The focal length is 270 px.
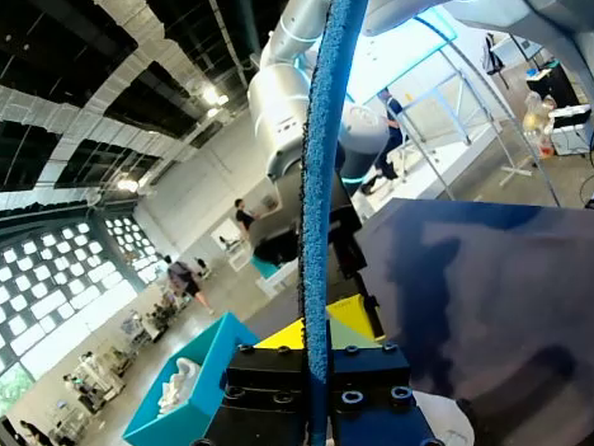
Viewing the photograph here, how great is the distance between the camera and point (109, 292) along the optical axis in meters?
6.508

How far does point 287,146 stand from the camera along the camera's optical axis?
0.270m

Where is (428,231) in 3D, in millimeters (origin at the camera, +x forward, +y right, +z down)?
(576, 306, 22)

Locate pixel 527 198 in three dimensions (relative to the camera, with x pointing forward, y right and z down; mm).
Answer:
(1338, 1574, -158)

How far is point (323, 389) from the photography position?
0.075m

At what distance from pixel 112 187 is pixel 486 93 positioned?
30.481ft

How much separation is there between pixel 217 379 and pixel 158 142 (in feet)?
25.026

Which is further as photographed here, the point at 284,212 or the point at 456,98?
the point at 456,98

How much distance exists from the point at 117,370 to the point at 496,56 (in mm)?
9696

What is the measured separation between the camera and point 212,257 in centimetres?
730.7

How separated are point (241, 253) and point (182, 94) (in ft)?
15.377

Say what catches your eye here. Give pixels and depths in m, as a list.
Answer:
- insole [325,184]: 0.065 m

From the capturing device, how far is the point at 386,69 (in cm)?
159.5

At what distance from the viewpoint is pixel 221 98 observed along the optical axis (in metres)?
6.969

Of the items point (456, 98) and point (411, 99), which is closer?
point (456, 98)

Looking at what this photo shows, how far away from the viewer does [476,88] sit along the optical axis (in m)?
2.503

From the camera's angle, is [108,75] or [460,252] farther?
[108,75]

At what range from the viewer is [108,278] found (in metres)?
6.633
